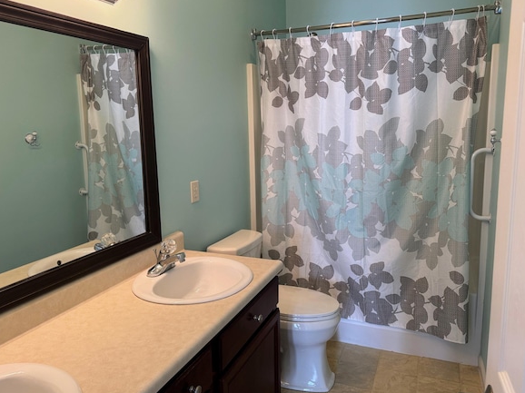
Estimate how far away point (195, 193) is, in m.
2.00
